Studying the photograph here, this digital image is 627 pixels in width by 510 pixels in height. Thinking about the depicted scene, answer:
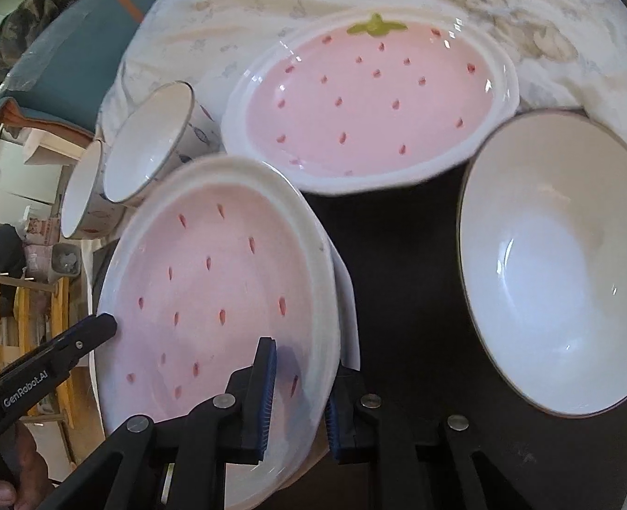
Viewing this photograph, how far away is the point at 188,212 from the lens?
16.3cm

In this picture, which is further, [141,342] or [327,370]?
[141,342]

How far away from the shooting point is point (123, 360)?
15.9 cm

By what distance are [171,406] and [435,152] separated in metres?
0.211

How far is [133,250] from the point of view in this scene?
17.4 cm

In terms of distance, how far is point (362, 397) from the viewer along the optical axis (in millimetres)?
78

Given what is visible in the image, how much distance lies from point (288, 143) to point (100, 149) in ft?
0.650

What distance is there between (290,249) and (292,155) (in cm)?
8.9

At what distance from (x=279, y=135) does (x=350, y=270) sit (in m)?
0.112

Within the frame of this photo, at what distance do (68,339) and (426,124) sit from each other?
25.7 centimetres

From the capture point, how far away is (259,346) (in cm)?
10.9

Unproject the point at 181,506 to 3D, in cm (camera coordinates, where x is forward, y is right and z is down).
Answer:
(3.5, -2.5, 4.9)

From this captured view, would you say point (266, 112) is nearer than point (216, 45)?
Yes

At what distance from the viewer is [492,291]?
0.088 meters

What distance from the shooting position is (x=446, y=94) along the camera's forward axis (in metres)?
0.153

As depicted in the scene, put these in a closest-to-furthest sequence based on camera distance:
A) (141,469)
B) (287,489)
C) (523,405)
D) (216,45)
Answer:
(141,469), (523,405), (287,489), (216,45)

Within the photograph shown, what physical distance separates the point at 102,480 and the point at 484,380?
0.511 feet

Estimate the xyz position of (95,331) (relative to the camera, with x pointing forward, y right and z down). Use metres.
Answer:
(0.145, -0.145, 0.049)

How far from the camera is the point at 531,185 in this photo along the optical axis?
0.304 feet

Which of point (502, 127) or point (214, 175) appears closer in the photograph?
point (502, 127)

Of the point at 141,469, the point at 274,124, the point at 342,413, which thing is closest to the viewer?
the point at 141,469

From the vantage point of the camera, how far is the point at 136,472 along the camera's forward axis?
0.041 m

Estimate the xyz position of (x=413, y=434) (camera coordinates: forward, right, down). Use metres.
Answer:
(0.061, 0.027, 0.046)
